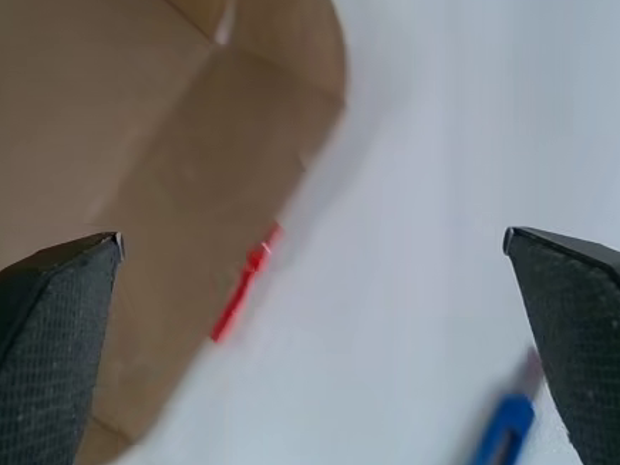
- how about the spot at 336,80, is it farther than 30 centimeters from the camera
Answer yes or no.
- No
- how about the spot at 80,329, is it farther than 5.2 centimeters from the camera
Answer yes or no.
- Yes
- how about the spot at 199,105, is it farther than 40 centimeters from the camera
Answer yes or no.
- No
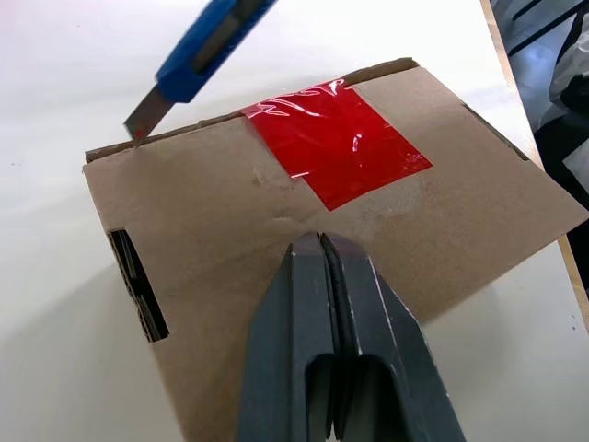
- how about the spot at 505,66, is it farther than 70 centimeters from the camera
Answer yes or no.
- No
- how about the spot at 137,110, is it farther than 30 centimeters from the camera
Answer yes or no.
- No
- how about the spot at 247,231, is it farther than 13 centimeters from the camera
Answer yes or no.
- No
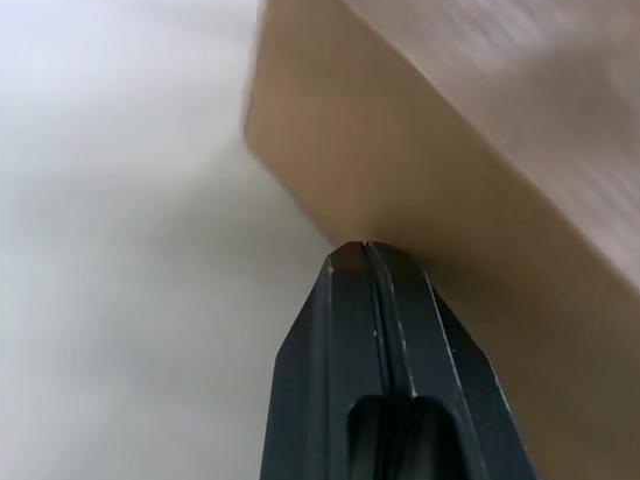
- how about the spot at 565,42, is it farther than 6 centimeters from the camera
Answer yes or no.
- Yes
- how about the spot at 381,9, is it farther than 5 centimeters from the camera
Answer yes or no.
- Yes
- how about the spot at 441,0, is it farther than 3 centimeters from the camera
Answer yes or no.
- Yes
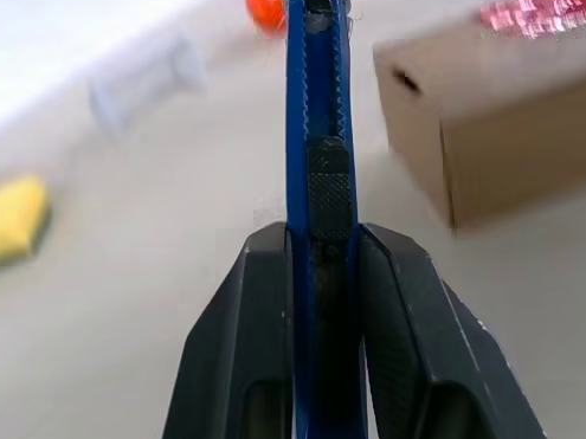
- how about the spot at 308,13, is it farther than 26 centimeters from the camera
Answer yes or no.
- No
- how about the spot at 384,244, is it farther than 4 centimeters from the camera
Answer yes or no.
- Yes
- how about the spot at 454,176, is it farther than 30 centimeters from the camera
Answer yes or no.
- No
